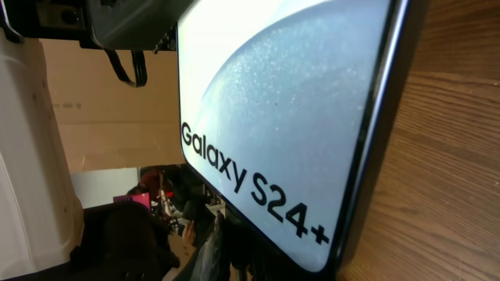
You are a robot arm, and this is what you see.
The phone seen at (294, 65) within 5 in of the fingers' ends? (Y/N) Y
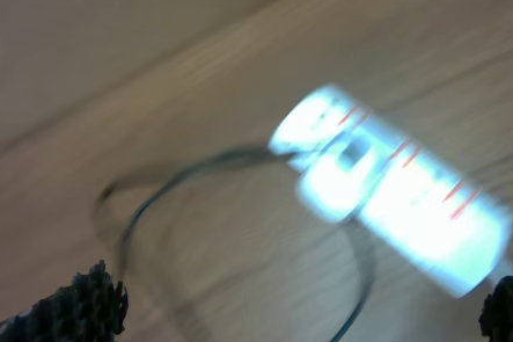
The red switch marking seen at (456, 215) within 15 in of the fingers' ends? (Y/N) Y
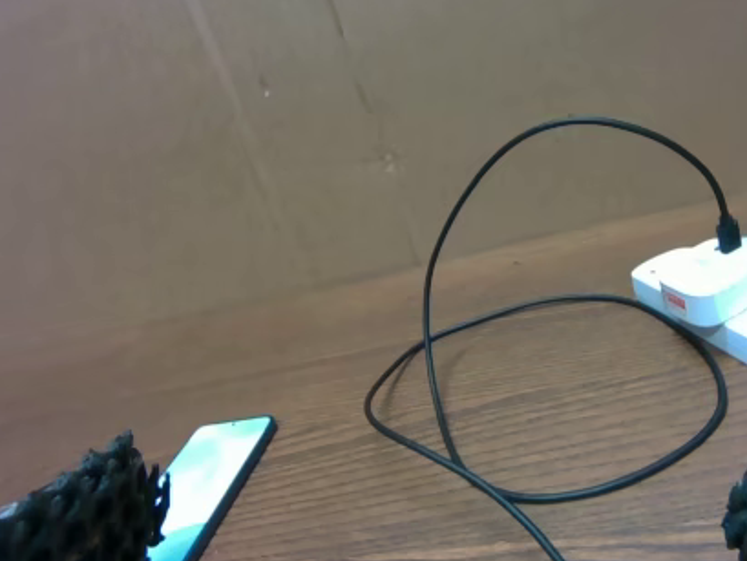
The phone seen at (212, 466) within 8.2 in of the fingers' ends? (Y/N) N
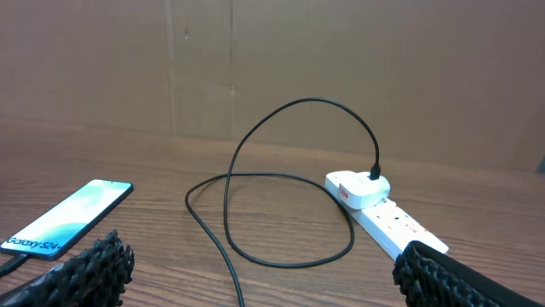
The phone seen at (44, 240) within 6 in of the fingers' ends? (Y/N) N
